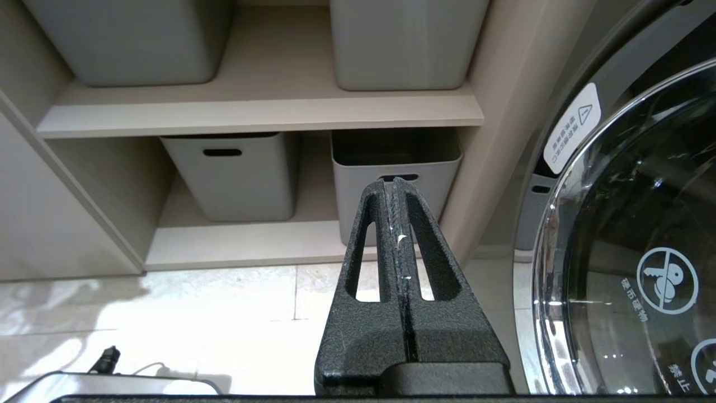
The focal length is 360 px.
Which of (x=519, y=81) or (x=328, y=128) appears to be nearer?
(x=519, y=81)

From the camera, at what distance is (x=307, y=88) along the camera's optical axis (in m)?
0.643

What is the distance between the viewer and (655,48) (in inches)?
11.17

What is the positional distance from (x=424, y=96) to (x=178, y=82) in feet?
1.414

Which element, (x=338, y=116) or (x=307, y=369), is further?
(x=307, y=369)

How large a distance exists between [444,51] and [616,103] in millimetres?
317

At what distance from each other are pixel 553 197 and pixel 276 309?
2.191 feet

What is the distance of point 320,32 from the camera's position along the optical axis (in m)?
0.777

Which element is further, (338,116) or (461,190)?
(461,190)

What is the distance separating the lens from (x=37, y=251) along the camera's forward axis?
76.1 cm

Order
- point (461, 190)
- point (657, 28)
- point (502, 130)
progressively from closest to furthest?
point (657, 28) → point (502, 130) → point (461, 190)

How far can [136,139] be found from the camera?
0.815m

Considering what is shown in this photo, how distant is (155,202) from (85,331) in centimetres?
32.1

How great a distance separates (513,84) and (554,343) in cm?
34.3

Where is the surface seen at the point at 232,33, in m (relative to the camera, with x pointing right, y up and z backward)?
(-0.268, 0.354, -0.757)

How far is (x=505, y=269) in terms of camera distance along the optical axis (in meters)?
0.542

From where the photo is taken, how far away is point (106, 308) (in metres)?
0.828

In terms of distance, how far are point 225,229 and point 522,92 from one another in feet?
2.461

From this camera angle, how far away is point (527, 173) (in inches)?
18.42

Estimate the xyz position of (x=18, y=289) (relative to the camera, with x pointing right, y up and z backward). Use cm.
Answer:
(-81.5, -21.1, -85.4)

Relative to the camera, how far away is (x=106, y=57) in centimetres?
57.9

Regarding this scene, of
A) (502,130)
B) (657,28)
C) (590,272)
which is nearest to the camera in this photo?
(657,28)

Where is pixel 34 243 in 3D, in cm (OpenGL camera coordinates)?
(-67.3, -8.7, -74.0)
